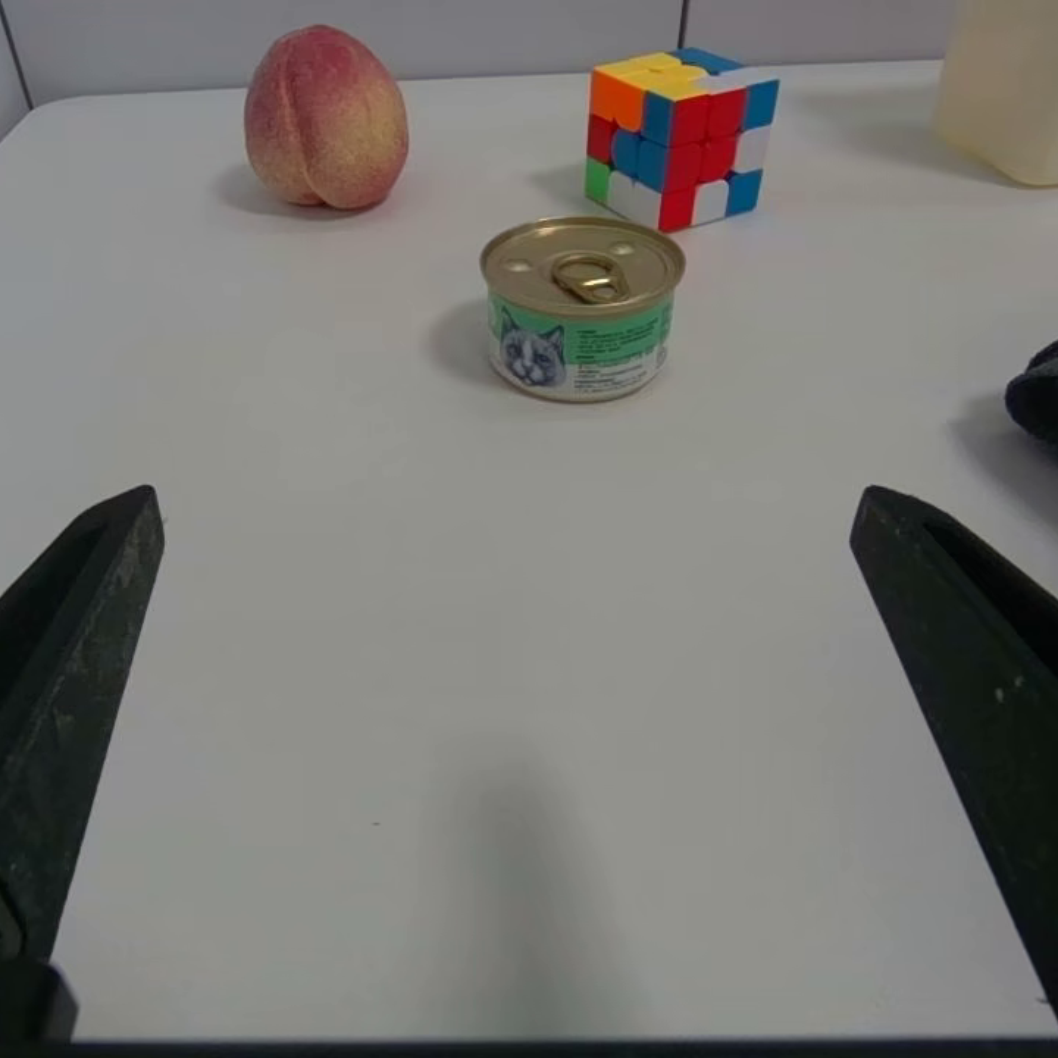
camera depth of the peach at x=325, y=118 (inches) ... 15.4
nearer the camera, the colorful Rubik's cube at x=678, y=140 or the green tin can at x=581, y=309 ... green tin can
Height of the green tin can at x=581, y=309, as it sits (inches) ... 1.4
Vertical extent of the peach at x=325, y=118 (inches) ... 2.6
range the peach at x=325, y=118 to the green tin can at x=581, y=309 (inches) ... 6.8
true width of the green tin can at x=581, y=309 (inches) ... 2.2
